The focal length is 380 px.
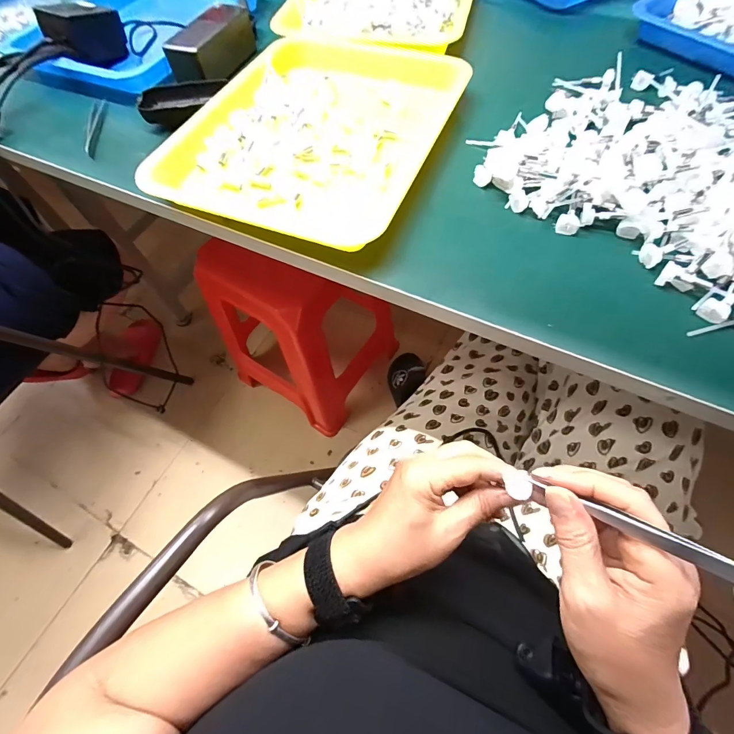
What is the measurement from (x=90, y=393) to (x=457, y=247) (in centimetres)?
128.8

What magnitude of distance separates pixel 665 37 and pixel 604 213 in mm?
367

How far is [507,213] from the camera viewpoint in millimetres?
363

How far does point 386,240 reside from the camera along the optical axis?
0.352 metres

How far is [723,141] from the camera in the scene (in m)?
0.346

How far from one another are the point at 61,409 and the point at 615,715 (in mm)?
1487

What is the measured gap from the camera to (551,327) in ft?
0.983

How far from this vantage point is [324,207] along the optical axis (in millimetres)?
367

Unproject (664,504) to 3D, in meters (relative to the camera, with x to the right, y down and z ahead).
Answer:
(0.301, 0.140, 0.381)

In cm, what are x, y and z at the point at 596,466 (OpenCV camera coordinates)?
(25.1, 10.9, 41.0)

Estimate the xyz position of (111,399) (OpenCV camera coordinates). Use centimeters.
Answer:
(-80.5, 10.2, 118.4)

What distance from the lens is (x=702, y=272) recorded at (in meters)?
0.305

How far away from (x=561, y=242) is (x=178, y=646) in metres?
0.438

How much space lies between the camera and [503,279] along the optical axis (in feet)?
1.085

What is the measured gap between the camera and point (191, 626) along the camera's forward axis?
266 millimetres

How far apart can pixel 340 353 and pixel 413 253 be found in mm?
547

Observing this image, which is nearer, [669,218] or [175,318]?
[669,218]

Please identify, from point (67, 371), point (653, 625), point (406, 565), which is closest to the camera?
point (653, 625)

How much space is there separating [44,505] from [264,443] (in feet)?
1.968

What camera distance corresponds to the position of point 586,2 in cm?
54.9

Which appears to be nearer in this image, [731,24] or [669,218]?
[669,218]

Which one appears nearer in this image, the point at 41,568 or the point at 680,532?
the point at 680,532

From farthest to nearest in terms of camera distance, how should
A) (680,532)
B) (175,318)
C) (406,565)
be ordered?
(175,318), (680,532), (406,565)
